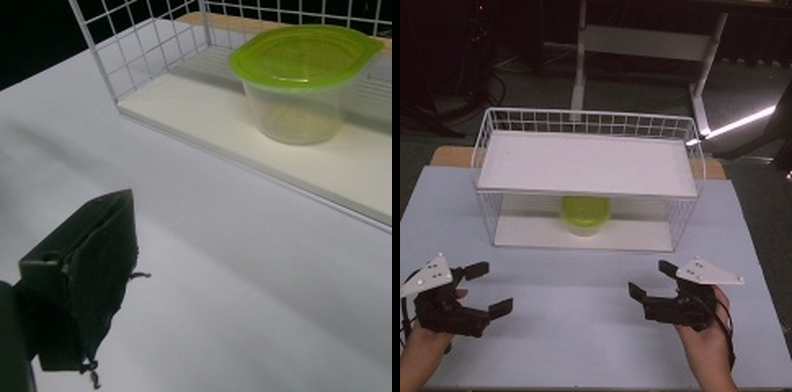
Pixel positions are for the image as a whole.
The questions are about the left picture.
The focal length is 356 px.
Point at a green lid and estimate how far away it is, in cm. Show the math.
Location: (301, 77)
Opposite edges: (231, 57), (373, 57)
Size in the image = 373 - 231 = 142 px
Real size ~ 10.5 cm
Depth = focal length * real size / size in the image = 356 * 10.5 / 142 = 26.3 cm
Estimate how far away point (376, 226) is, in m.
0.237
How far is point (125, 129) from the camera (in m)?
0.368
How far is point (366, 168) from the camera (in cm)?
25.7
